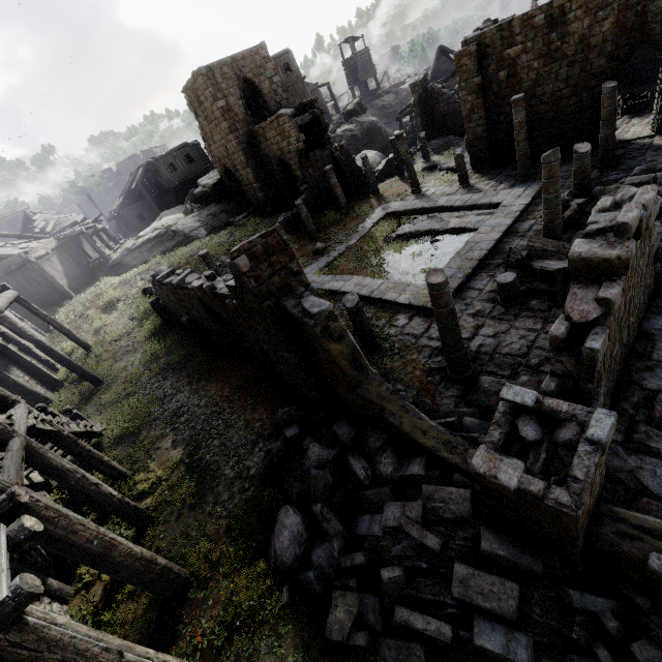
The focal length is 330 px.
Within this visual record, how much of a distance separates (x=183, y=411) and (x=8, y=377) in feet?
29.1

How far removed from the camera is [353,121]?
1444 inches

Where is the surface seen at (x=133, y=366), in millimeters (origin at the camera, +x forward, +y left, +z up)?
(17000, 10120, -1833)

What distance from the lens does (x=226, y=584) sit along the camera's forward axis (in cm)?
697

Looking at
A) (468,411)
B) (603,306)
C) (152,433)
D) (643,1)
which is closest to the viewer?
(603,306)

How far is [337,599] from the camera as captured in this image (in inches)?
233

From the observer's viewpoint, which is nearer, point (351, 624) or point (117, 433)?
point (351, 624)

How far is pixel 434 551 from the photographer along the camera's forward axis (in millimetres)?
5648

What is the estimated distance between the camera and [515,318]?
10312 millimetres

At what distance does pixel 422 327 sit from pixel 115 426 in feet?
40.5

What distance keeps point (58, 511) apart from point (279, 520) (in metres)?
4.03

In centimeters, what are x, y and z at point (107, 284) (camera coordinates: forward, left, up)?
(2530, 1711, 352)

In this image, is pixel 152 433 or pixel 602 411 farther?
pixel 152 433

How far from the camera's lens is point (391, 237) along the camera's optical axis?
64.1 feet

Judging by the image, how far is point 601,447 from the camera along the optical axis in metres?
4.20

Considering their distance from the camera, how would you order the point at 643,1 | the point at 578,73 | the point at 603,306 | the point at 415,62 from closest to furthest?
the point at 603,306, the point at 643,1, the point at 578,73, the point at 415,62

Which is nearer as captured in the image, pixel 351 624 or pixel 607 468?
pixel 351 624

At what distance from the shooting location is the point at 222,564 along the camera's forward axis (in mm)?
7324

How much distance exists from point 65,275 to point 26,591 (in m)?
30.2

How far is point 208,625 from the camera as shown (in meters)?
6.44

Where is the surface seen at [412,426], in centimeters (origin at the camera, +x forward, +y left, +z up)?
(711, -174, -206)

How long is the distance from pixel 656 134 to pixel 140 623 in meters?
26.0

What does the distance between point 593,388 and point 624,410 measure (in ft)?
8.87
